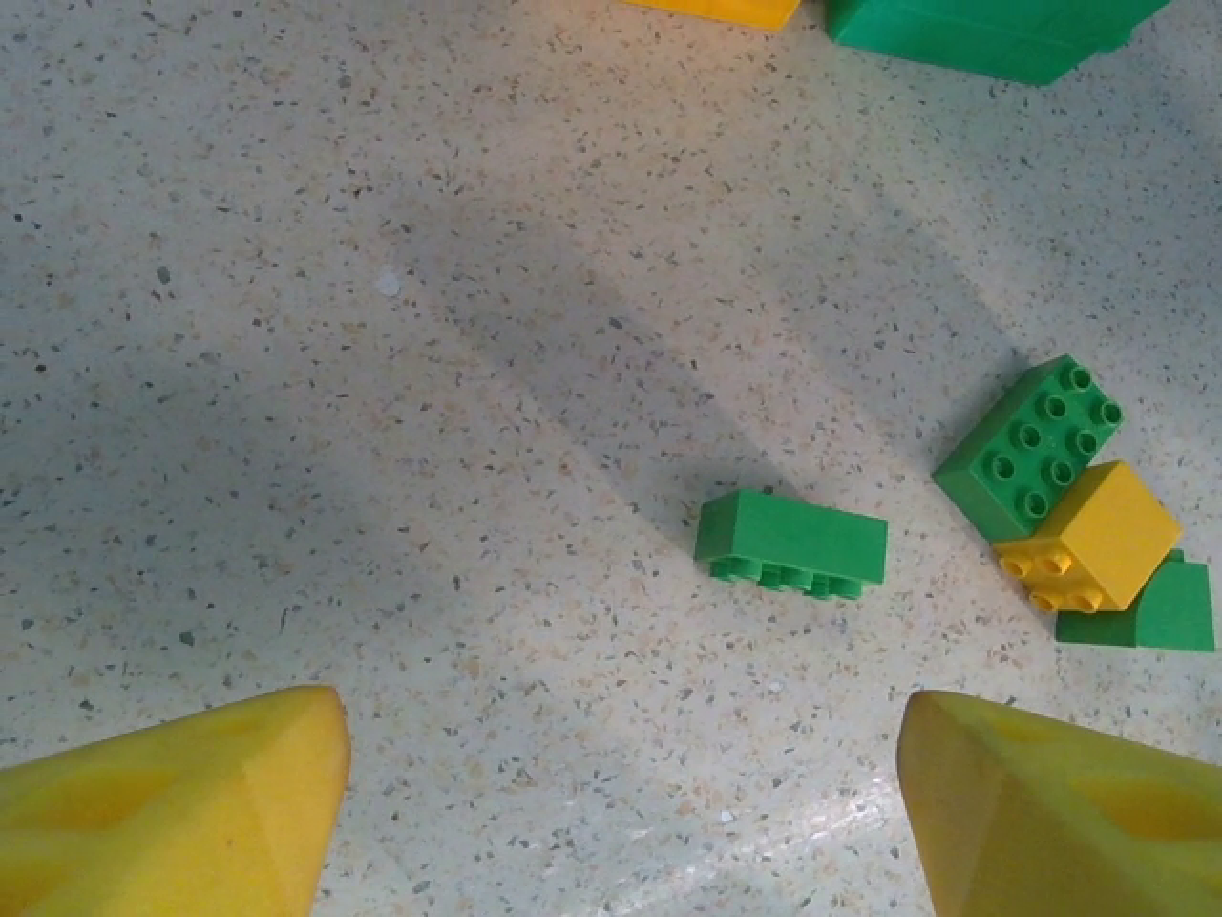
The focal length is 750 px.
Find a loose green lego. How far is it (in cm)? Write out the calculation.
Position in the image: (793, 541)
Endpoints: (697, 526), (884, 563)
Apparent size = √((884 - 697)² + (563 - 526)²) = 191 px
Real size ≈ 5.6 cm
Depth = focal length × real size / apparent size = 750 × 5.6 / 191 = 22.0 cm
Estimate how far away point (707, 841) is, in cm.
22.0
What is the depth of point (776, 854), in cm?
22.4
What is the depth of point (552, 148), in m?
0.253
